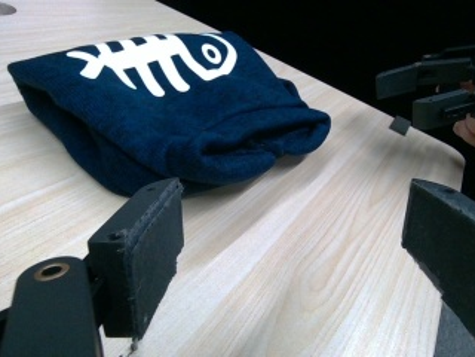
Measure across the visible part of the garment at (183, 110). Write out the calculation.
True size ≈ 19.9 cm
Opposite edges: (45, 125), (300, 98)
Size in the image = √((300 − 45)² + (125 − 98)²) = 256 px
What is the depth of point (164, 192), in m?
0.087
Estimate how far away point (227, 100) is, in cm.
24.4
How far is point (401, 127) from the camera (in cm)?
38.4
